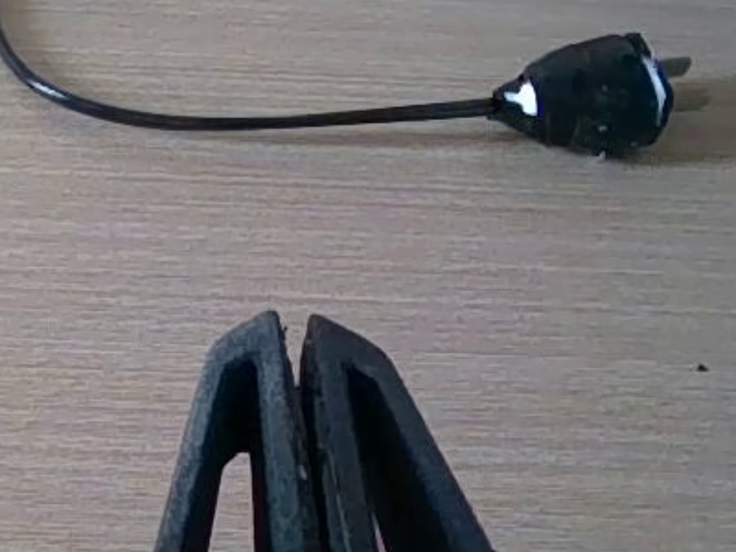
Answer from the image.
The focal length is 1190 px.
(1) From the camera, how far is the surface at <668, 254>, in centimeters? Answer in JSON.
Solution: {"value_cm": 31.6}
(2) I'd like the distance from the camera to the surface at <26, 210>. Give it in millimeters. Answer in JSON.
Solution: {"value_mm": 295}
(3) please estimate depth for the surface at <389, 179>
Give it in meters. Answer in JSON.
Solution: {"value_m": 0.318}
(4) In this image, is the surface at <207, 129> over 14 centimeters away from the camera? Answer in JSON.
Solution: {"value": true}
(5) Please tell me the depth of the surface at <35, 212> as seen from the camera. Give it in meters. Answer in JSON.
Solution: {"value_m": 0.295}
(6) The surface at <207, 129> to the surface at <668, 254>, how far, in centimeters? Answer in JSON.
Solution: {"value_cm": 12.2}
